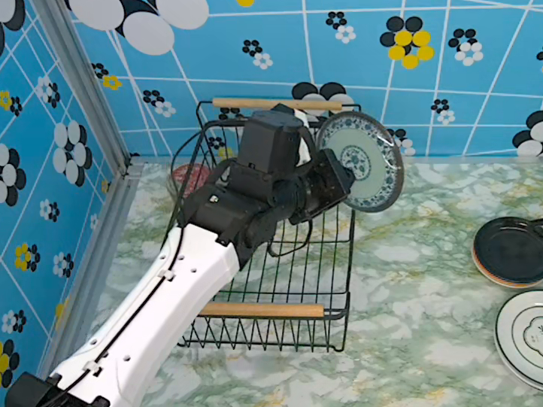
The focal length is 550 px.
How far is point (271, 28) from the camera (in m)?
1.03
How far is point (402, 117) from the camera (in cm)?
119.5
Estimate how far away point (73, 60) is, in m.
1.03
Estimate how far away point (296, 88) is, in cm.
113.0
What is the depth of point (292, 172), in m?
0.62
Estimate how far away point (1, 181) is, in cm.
86.0
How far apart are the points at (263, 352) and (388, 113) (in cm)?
55.3
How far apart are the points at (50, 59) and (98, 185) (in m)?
0.29
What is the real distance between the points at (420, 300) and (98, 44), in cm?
77.3
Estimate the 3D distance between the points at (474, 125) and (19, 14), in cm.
87.6
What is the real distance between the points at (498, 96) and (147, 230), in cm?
76.6
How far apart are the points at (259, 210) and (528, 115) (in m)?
0.81
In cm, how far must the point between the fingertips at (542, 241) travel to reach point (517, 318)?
18.5
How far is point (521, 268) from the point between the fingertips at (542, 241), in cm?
19.3
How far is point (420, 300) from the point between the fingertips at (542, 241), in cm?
26.7
